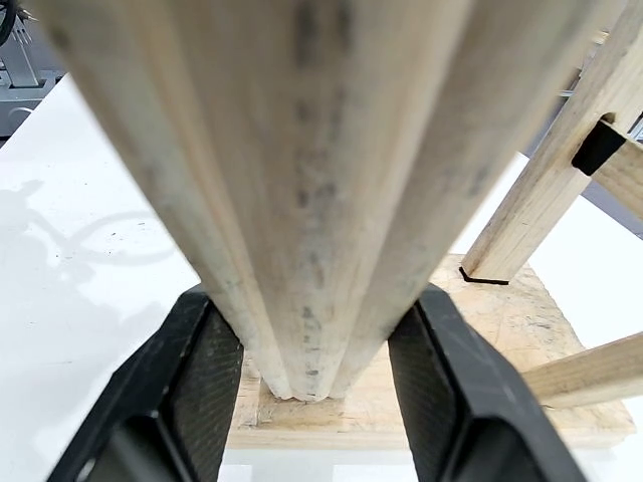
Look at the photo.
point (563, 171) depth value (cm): 17.6
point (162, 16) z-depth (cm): 2.9
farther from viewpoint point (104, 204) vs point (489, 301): point (104, 204)
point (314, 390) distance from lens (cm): 11.4
